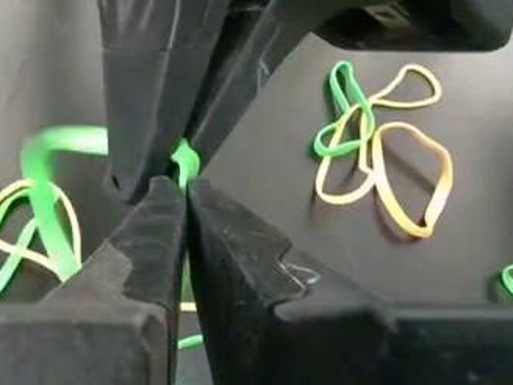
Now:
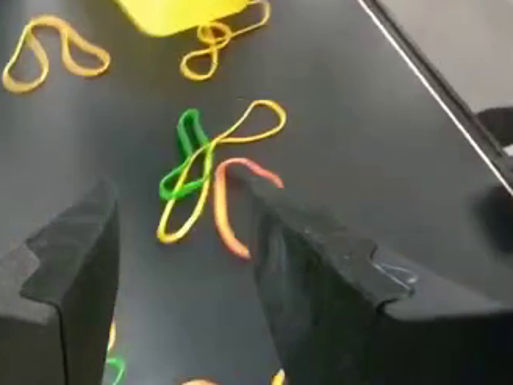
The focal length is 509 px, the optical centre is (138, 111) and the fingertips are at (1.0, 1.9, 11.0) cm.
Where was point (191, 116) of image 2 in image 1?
[344, 69]
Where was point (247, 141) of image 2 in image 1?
[402, 107]
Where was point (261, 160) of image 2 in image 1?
[422, 128]
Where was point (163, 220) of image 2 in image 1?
[320, 178]
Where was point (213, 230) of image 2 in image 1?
[374, 199]
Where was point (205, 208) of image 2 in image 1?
[364, 173]
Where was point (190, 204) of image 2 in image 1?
[345, 164]
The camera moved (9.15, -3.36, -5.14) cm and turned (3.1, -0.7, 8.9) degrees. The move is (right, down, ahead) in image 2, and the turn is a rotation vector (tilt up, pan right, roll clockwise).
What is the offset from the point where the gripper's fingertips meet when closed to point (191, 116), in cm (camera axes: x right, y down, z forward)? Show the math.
Match in image 1: (344, 69)
Lens distortion: small
Corrected for the turn = (344, 69) rotated by (-3.1, 0.7, -8.9) degrees = (343, 65)
Disparity in x = 343 - 191 = 152 px
Pixels from centre = 343 - 138 = 205 px
Depth = (focal length · move right - pixels from centre · move ahead) / disparity = (509 · 9.15 - 205 · (-5.14)) / 152 = (4657.35 - (-1053.7)) / 152 = 5711.05 / 152 = 37.6 cm
Right of the camera = (x - centre x) · depth / focal length = (191 - 138) · 37.6 / 509 = 3.9 cm
Down from the camera = (y - centre y) · depth / focal length = (116 - 111) · 37.6 / 509 = 0.4 cm
From the fingertips = (right, down, depth) - fingertips = (3.9, 0.4, 37.6) - (1.0, 1.9, 11.0) = (2.9, -1.5, 26.6) cm
Between the fingers? no
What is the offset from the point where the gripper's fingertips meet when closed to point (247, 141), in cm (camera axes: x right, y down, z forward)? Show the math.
Match in image 1: (402, 107)
Lens distortion: small
Corrected for the turn = (402, 107) rotated by (-3.1, 0.7, -8.9) degrees = (408, 93)
Disparity in x = 408 - 247 = 161 px
Pixels from centre = 408 - 138 = 270 px
Depth = (focal length · move right - pixels from centre · move ahead) / disparity = (509 · 9.15 - 270 · (-5.14)) / 161 = (4657.35 - (-1387.8)) / 161 = 6045.15 / 161 = 37.5 cm
Right of the camera = (x - centre x) · depth / focal length = (247 - 138) · 37.5 / 509 = 8.0 cm
Down from the camera = (y - centre y) · depth / focal length = (141 - 111) · 37.5 / 509 = 2.2 cm
From the fingertips = (right, down, depth) - fingertips = (8.0, 2.2, 37.5) - (1.0, 1.9, 11.0) = (7.0, 0.3, 26.5) cm
Between the fingers? no
